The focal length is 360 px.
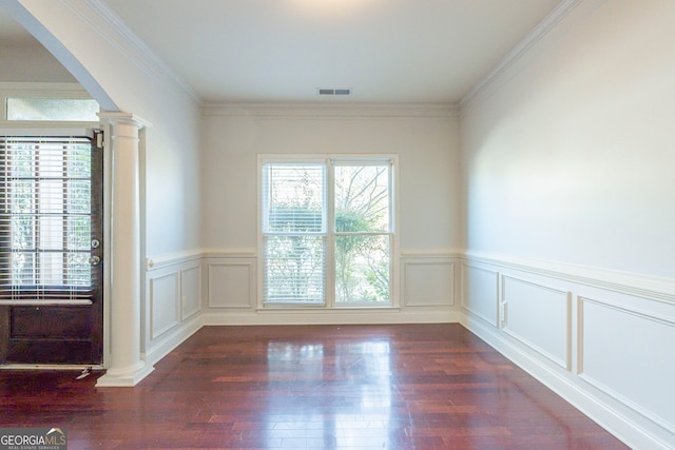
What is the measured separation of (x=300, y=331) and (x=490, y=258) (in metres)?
2.26

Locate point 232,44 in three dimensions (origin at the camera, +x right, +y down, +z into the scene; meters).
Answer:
(-0.88, -1.51, 3.04)

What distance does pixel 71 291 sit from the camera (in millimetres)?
3055

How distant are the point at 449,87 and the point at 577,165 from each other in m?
1.96

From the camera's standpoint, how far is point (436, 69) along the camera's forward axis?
3.56 metres

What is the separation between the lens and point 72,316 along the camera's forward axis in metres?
3.10

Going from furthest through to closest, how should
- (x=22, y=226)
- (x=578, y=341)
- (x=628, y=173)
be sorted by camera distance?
(x=22, y=226) → (x=578, y=341) → (x=628, y=173)

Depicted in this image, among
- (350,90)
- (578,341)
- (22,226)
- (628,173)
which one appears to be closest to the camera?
(628,173)

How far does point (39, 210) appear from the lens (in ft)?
9.90

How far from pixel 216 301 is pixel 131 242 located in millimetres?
1820

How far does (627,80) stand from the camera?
208 centimetres

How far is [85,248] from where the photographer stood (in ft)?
10.0

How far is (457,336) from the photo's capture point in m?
4.02

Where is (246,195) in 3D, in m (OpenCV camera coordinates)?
(-1.14, -0.37, 4.52)

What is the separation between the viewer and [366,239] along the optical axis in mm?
4617

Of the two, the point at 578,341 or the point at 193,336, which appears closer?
the point at 578,341

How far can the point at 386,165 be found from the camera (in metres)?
4.61

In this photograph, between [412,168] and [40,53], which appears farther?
[412,168]

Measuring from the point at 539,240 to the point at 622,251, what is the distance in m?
0.82

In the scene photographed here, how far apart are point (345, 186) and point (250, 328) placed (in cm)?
210

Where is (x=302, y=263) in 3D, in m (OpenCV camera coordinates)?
(-0.45, 0.49, 4.57)

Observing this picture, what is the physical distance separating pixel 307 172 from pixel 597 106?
9.97 ft

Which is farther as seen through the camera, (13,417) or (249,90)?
(249,90)
